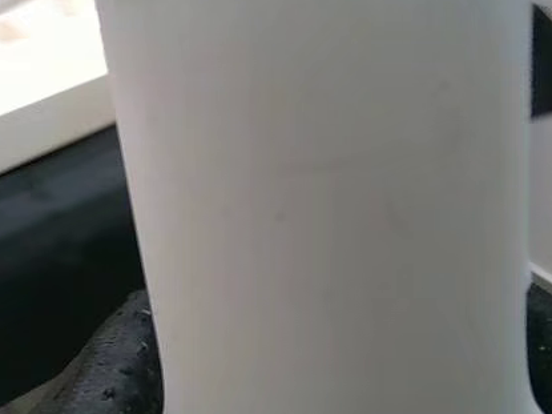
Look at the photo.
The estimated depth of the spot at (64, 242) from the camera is 31.6 cm.
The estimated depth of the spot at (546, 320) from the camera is 6.8 cm.
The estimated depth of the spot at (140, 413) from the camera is 6.2 cm.
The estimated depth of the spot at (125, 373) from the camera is 6.4 cm.
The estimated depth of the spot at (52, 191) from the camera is 32.6 cm.
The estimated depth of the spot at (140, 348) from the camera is 6.7 cm.
